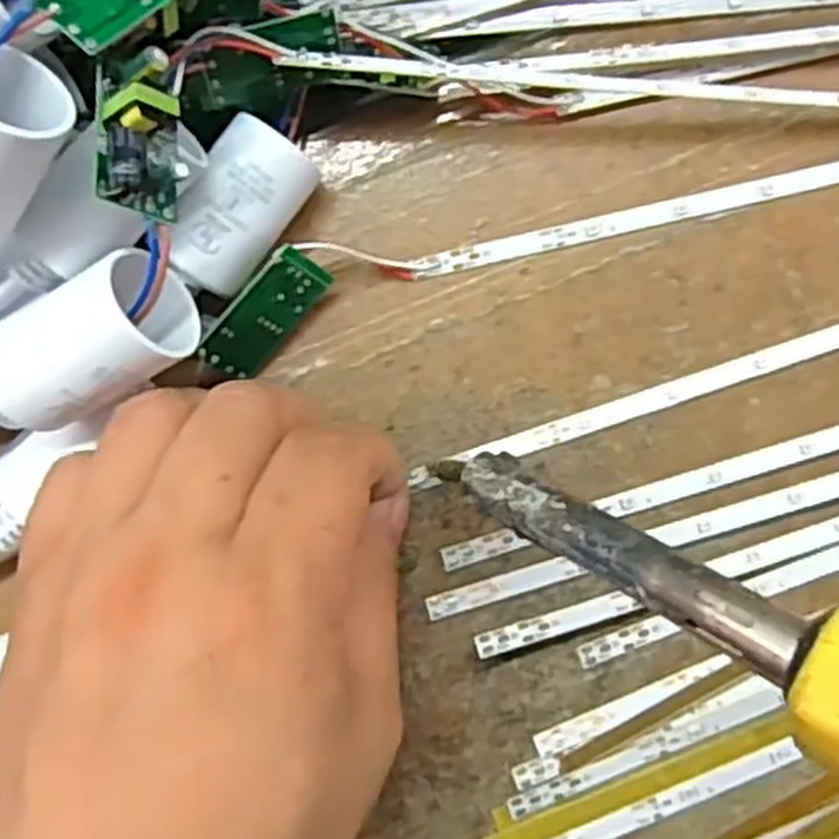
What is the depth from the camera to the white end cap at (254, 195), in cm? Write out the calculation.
Opposite edges: (287, 138), (185, 284)
Actual size parallel to the image plane ≈ 4.7 cm
Size in pixels = √((287 - 185)² + (284 - 138)²) = 178 px
Focal length ≈ 970 px
Depth = focal length · actual size / size in pixels = 970 · 4.7 / 178 = 25.6 cm
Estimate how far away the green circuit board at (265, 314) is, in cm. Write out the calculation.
Opposite edges: (312, 258), (205, 383)
Actual size parallel to the image plane ≈ 4.3 cm
Size in pixels = √((312 - 205)² + (383 - 258)²) = 165 px
Depth = focal length · actual size / size in pixels = 970 · 4.3 / 165 = 25.3 cm
